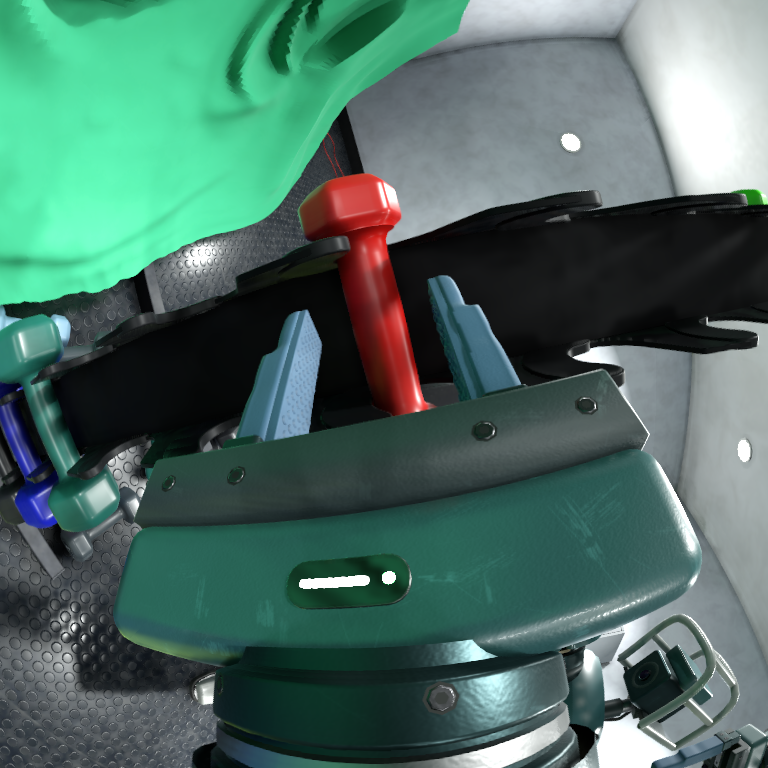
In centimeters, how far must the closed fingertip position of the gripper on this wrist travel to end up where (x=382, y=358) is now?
2.8

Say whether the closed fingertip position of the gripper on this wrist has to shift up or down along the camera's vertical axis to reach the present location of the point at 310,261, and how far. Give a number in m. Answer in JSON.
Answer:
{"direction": "up", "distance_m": 0.019}

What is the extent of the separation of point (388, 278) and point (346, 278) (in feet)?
0.07

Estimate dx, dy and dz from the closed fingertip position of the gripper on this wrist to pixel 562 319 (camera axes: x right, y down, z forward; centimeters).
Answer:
(11.7, -0.9, 4.4)

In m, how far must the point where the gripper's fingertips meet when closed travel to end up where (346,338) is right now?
0.06

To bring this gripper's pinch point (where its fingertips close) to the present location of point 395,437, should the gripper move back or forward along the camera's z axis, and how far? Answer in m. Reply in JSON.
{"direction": "back", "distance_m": 0.085}

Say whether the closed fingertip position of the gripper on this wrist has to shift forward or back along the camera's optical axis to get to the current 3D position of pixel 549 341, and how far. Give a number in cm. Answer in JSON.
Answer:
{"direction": "forward", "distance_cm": 4.9}

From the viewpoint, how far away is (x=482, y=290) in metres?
0.19

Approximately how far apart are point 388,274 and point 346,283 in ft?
0.07

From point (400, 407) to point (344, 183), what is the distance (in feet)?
0.37

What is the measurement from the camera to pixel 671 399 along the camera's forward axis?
7.906ft

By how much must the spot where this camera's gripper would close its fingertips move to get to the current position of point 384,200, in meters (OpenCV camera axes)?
(0.006, -0.053, -0.006)

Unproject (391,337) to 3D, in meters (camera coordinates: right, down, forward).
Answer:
(0.004, -0.023, 0.168)

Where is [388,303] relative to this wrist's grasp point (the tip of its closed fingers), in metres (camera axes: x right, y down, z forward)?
(0.008, -0.008, 0.015)

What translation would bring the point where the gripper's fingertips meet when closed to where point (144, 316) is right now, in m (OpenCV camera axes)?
(-0.120, -0.004, 0.000)

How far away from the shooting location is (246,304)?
208 mm

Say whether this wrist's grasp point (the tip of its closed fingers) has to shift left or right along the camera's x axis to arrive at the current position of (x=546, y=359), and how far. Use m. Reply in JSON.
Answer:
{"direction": "right", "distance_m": 0.096}

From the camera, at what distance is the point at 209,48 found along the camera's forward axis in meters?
0.44

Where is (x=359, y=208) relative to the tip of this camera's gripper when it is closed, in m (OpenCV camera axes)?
(-0.006, -0.047, -0.008)

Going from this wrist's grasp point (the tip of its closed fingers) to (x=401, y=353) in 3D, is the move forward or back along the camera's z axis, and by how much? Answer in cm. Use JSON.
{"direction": "forward", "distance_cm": 2.2}
